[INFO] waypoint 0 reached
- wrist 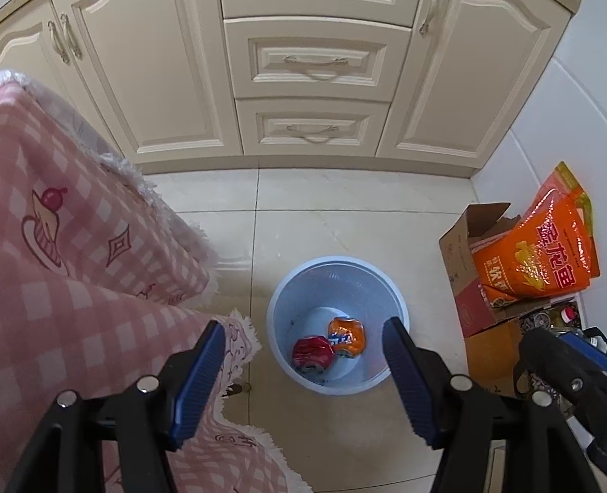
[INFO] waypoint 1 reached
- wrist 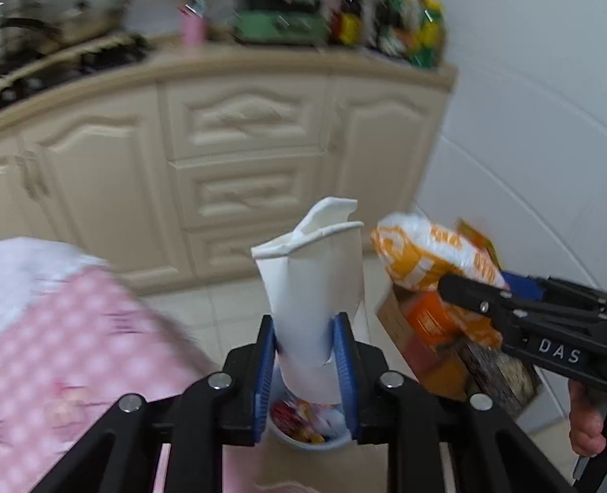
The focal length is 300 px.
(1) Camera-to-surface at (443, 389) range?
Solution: About 75.0cm
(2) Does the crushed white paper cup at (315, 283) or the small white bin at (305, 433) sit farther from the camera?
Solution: The small white bin
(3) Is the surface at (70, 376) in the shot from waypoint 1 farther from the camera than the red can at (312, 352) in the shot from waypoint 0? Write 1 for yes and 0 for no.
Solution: 0
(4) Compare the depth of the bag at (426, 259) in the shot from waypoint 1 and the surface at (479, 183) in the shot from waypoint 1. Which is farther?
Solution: The surface at (479, 183) in the shot from waypoint 1
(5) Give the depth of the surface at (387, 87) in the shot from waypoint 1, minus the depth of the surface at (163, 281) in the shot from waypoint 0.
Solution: 43.8cm
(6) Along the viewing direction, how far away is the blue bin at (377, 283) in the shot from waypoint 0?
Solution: About 54.8cm
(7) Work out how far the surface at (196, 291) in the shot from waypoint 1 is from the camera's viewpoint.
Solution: About 104.7cm
